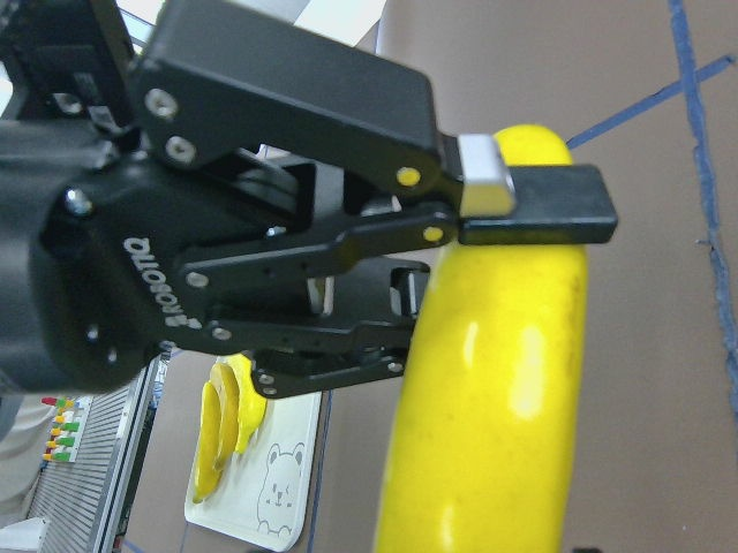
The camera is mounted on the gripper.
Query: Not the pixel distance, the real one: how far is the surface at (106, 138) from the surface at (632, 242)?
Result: around 29.9 cm
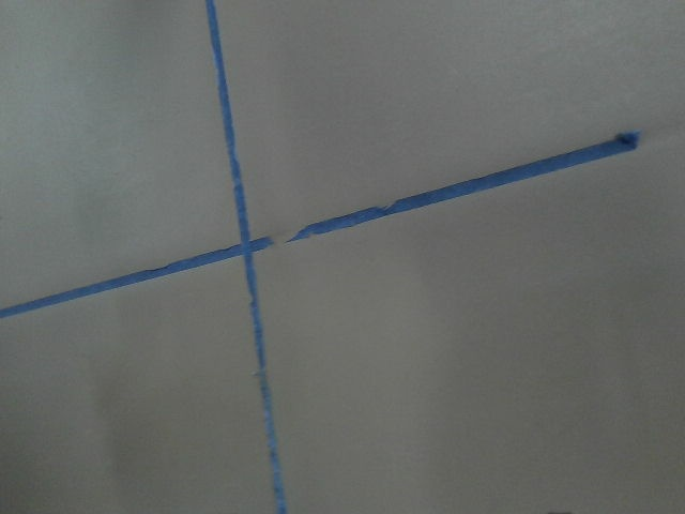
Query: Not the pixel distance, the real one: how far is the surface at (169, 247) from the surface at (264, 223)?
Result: around 10.6 cm
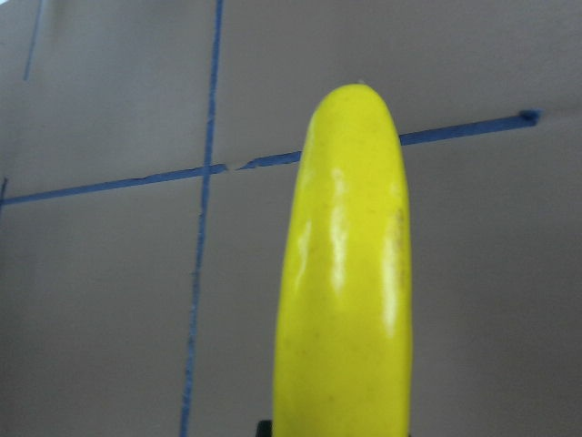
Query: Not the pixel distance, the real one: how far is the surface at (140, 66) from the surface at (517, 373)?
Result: around 53.0 cm
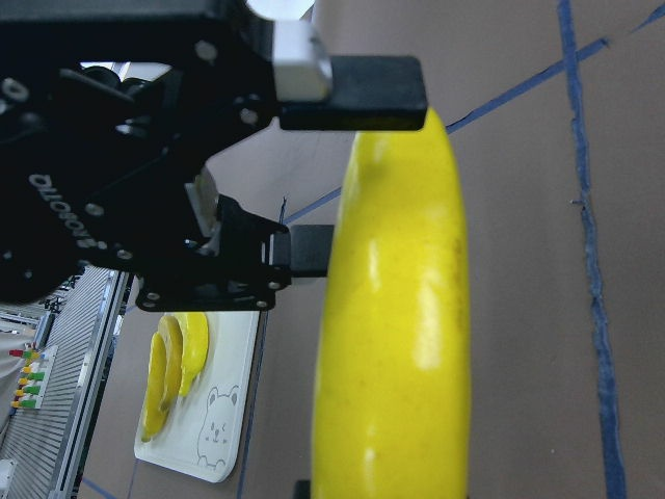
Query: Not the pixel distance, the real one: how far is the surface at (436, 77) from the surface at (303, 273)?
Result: around 31.5 cm
